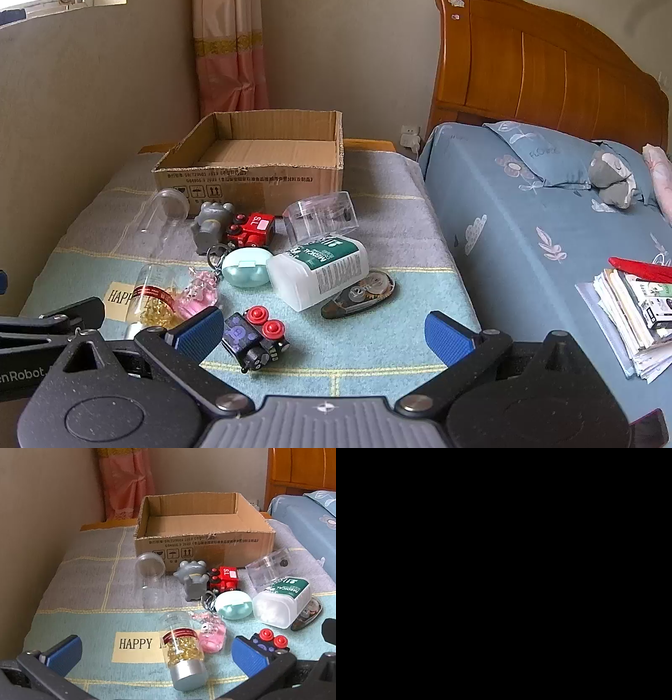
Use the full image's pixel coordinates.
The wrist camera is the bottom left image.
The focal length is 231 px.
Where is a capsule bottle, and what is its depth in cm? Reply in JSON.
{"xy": [185, 653], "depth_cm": 24.5}
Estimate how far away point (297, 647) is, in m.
0.27
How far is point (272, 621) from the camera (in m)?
0.29
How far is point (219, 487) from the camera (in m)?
1.28
